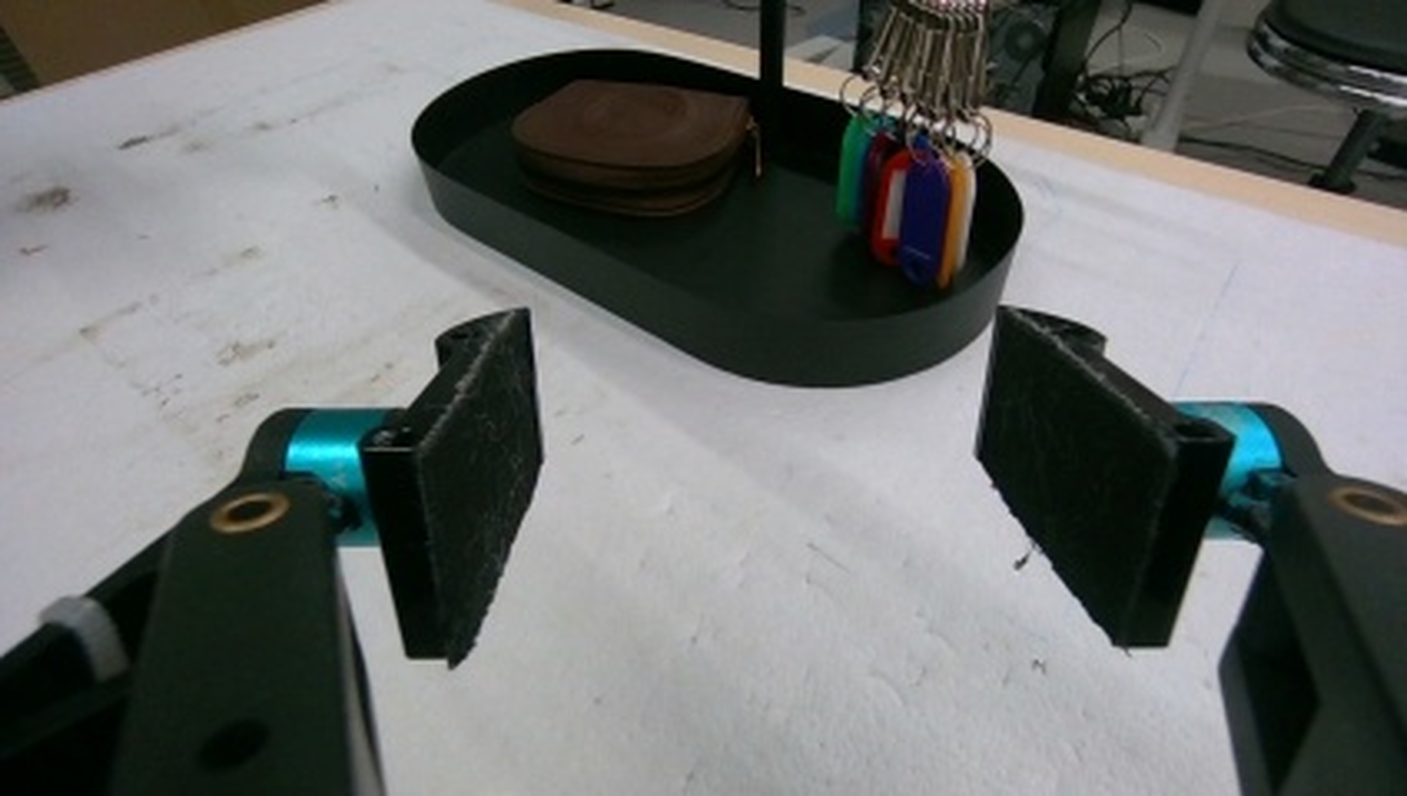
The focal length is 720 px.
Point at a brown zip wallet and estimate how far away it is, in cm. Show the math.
Pixel: (628, 144)
Edges: (515, 141), (733, 155)
Span in the image = sqrt((733 - 515)^2 + (155 - 141)^2) = 218 px
Physical span ≈ 10.2 cm
Depth = focal length * physical span / span in the image = 720 * 10.2 / 218 = 33.7 cm
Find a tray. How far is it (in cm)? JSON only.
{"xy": [744, 280], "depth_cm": 29.0}
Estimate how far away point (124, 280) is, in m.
0.318
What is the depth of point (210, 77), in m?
0.490
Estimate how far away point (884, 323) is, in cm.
22.6
